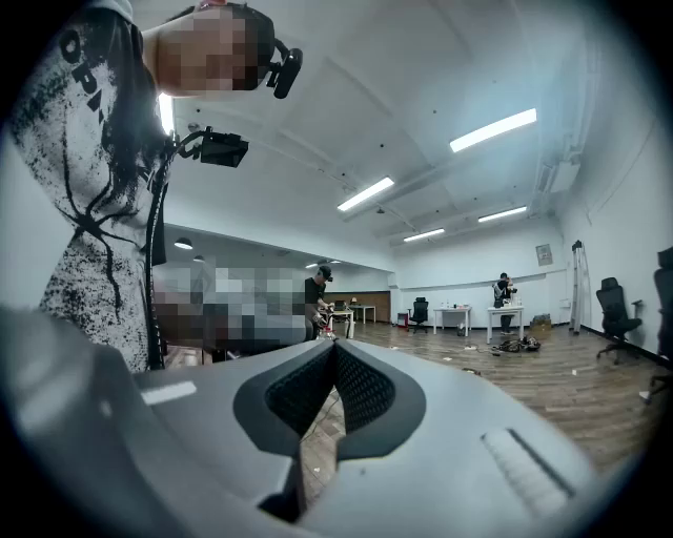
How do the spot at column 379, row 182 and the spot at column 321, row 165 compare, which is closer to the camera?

The spot at column 379, row 182

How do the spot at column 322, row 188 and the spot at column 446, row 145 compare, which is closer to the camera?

The spot at column 446, row 145

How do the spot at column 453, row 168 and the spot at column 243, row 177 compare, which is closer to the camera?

The spot at column 453, row 168

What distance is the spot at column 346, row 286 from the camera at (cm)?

726 cm

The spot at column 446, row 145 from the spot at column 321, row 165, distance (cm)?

239 cm

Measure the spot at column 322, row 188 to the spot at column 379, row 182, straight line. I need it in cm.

169 cm

